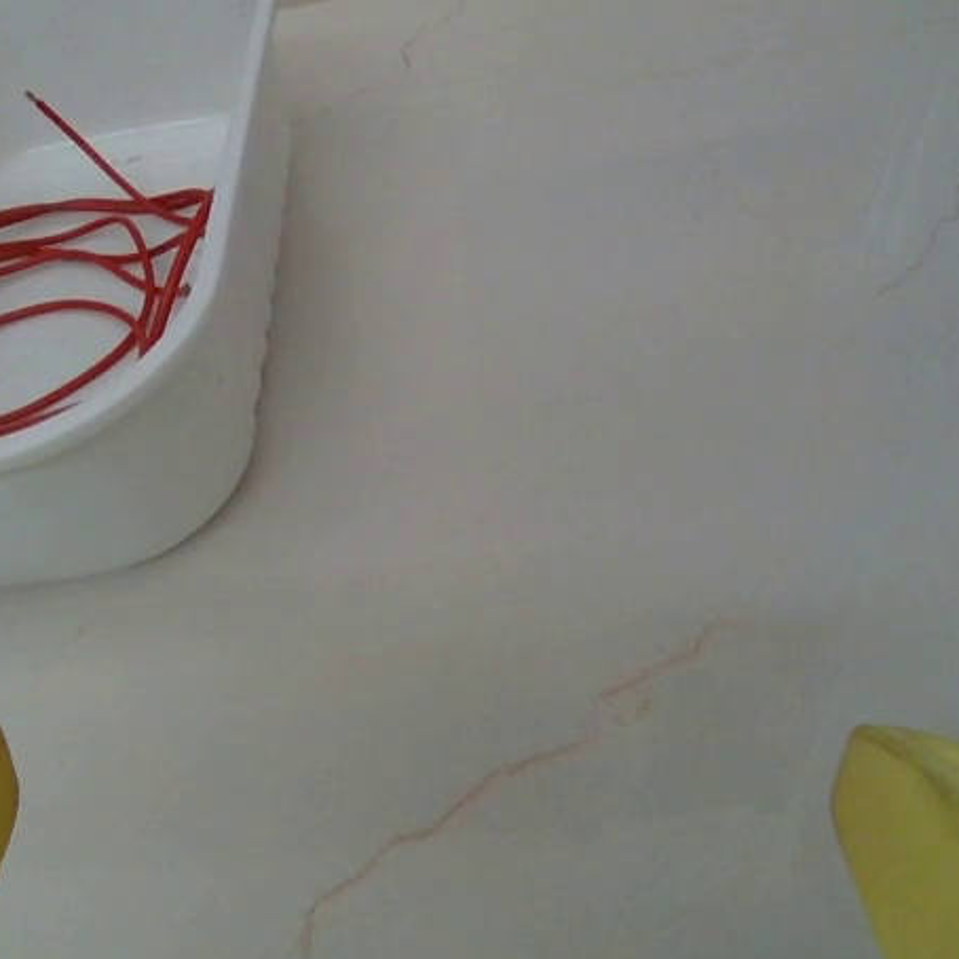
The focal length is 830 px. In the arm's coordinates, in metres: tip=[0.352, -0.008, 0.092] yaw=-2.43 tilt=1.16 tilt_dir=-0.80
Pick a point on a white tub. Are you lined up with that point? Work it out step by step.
White tub: at (58, 516)
Spot straight below the gripper: (480, 917)
Error right in the picture: about -0.087 m
Error up in the picture: about 0.075 m
Picture right, in the arm's axes = (cos(yaw), sin(yaw)) = (cos(-2.43), sin(-2.43)) = (-0.757, -0.653)
Picture up, in the arm's axes = (-sin(yaw), cos(yaw)) = (0.653, -0.757)
Move = error right * picture right + error up * picture up = -0.087 * (-0.757, -0.653) + 0.075 * (0.653, -0.757) = (0.115, 0.000) m
Goal = tip + move = (0.352, -0.008) + (0.115, 0.000) = (0.467, -0.008) m
Length of the move = sqrt(0.115^2 + 0.000^2) = 0.115 m
Lined up (within 0.02 m)? 0.115 >= 0.02, so no
